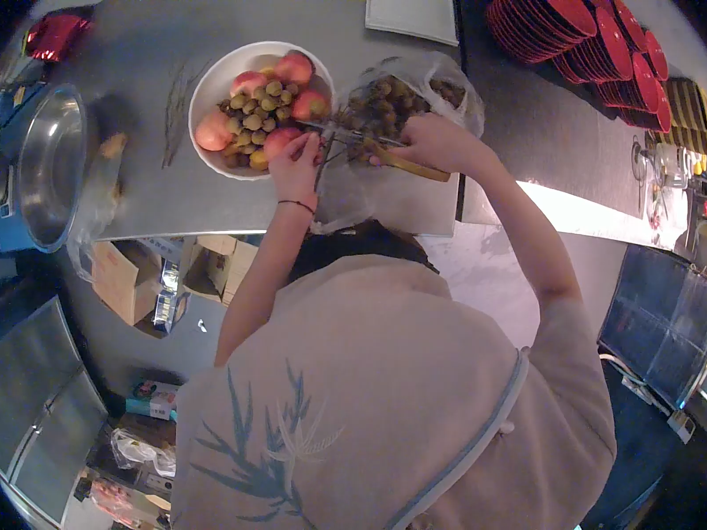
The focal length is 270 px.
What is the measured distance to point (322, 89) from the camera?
1.190ft

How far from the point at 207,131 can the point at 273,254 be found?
0.241 m

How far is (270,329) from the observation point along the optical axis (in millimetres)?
220

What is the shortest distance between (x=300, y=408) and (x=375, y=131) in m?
0.388

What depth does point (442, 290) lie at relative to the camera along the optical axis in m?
0.347

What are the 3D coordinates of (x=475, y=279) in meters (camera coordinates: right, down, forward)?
(0.709, 0.087, 1.472)

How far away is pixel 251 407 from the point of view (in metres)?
0.169

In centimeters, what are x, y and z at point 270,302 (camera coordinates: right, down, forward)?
(-10.3, 4.7, 32.8)

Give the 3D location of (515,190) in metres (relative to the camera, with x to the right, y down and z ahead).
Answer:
(0.184, -0.085, 0.262)

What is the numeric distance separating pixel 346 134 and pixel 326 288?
25.3 centimetres

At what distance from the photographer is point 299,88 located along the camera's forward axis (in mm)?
355

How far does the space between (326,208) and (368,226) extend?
9.5 centimetres

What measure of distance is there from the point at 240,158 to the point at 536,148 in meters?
0.634

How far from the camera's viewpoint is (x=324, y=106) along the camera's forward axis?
36.6 cm

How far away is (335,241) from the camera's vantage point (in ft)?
1.592

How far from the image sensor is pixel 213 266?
1.198m

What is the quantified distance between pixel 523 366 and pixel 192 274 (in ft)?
4.039

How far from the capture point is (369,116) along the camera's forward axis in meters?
0.388
